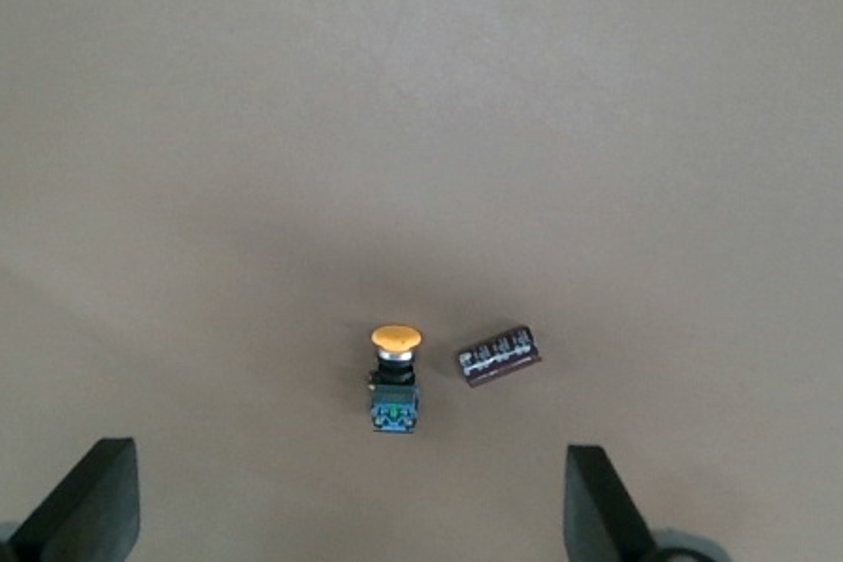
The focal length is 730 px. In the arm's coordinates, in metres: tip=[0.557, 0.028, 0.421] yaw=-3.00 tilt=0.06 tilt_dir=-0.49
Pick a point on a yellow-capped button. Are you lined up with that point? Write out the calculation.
Yellow-capped button: pixel (395, 340)
Going straight down, the gripper lands at: (413, 228)
Offset right in the image ≈ -0.013 m
Offset up in the image ≈ -0.084 m
Image right, in the arm's axes = (cos(yaw), sin(yaw)) = (cos(-3.00), sin(-3.00)) = (-0.990, -0.141)
Image up, in the arm's axes = (-sin(yaw), cos(yaw)) = (0.141, -0.990)
Move = offset right · image right + offset up · image up = -0.013 · (-0.990, -0.141) + (-0.084) · (0.141, -0.990) = (0.001, 0.085) m
New position = tip + move = (0.557, 0.028) + (0.001, 0.085) = (0.558, 0.113) m
Length of the move = √(0.001² + 0.085²) = 0.085 m
Lined up (within 0.02 m)? 0.085 ≥ 0.02, so no
